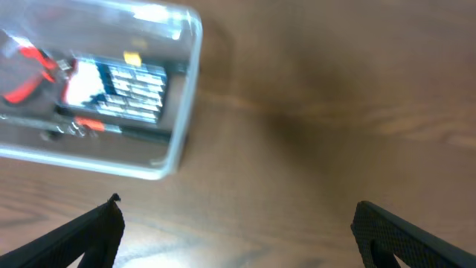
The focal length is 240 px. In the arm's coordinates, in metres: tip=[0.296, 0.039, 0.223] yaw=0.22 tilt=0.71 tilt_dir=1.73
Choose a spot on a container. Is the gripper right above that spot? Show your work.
Container: pixel (75, 29)
Where the gripper would land: (226, 208)
Offset right in the picture ≈ -0.200 m
Offset up in the picture ≈ 0.219 m
Picture right, in the arm's axes = (cos(yaw), sin(yaw)) = (cos(0.22), sin(0.22)) = (0.976, 0.218)
Picture up, in the arm's axes = (-sin(yaw), cos(yaw)) = (-0.218, 0.976)
Move = offset right × picture right + offset up × picture up = -0.200 × (0.976, 0.218) + 0.219 × (-0.218, 0.976) = (-0.243, 0.170) m
Target = tip + move = (0.296, 0.039) + (-0.243, 0.170) = (0.053, 0.209) m
Distance to move = √((-0.243)² + 0.170²) = 0.297 m
Lined up (within 0.02 m)? 0.297 ≥ 0.02, so no
